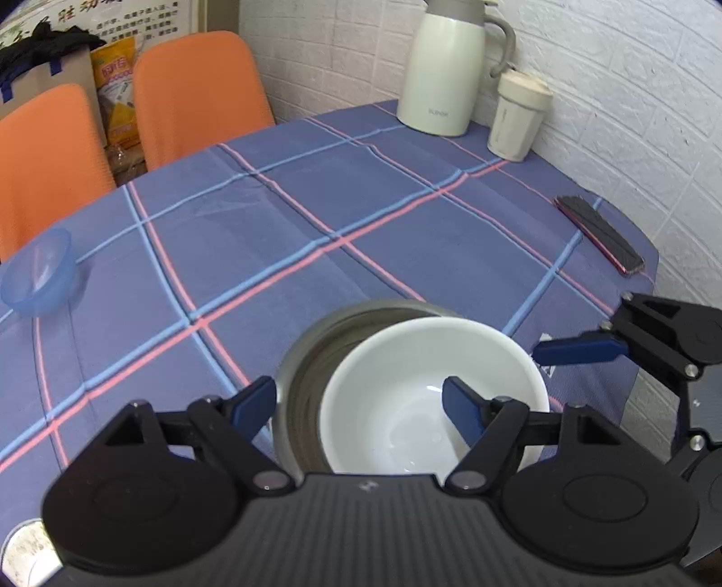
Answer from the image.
Query: Of the point at (531, 68) and the point at (474, 548), is the latter farther from the camera? True or false?
Result: false
Query: distance the point at (474, 548) and the point at (531, 68)
Measure in millimeters. Just the number.
Result: 634
Query: Which one is less deep in the scene, the point at (223, 353) or the point at (120, 167)?
Result: point at (223, 353)
Query: How far back from the lens is the point at (276, 67)? Measure in millimeters. Just the number.
Result: 889
Query: Find out if the point at (321, 320) is farther than 320 mm from the camera
True or false?
Result: false
Query: please estimate depth for the point at (323, 277)
Measure in millimeters. Just the number.
Result: 278
Query: What's the straight distance from the point at (321, 320) over to the point at (223, 353)? Measure in millimeters. Just the number.
Result: 83
